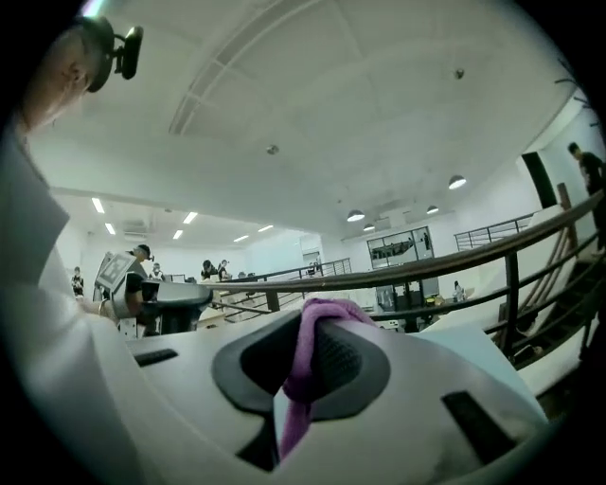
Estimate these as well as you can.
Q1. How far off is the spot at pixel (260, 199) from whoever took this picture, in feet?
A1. 9.6

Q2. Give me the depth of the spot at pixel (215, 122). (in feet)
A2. 5.9

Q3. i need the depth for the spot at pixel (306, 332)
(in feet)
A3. 0.3

